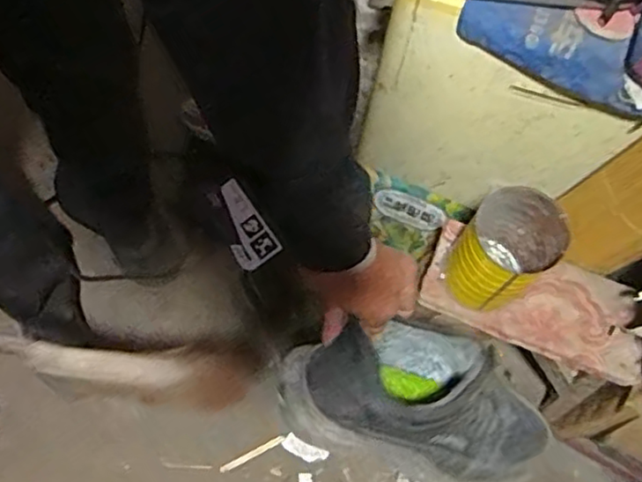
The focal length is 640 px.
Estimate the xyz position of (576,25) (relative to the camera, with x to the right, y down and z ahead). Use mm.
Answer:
(261, -221, 664)

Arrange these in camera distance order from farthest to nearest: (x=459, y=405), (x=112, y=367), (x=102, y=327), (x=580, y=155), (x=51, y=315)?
(x=102, y=327) → (x=51, y=315) → (x=580, y=155) → (x=112, y=367) → (x=459, y=405)

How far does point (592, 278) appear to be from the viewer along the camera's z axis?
824 millimetres

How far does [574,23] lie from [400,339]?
376mm

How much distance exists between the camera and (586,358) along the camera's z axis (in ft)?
2.577

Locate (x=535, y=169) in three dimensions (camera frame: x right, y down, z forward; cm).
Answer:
(30.1, -10.0, 91.0)

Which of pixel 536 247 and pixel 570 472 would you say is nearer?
pixel 536 247

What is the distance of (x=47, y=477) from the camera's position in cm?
98.0

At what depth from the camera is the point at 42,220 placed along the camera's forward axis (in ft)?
3.760

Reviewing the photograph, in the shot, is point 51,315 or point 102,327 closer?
point 51,315

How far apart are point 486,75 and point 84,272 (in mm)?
750

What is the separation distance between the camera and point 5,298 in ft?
2.907

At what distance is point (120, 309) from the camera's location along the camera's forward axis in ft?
3.542

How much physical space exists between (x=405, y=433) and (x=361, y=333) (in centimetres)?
9.2

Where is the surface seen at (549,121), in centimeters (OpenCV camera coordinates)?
(27.9, -14.7, 79.2)

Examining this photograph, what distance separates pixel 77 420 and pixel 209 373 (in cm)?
49.8

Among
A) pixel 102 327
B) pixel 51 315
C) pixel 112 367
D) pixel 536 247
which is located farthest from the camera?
pixel 102 327

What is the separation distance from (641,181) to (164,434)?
771mm

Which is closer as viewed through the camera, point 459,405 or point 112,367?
point 459,405

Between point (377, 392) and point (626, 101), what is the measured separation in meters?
0.420

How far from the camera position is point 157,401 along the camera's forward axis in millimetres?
637

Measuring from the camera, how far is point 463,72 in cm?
74.6

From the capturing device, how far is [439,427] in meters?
0.543
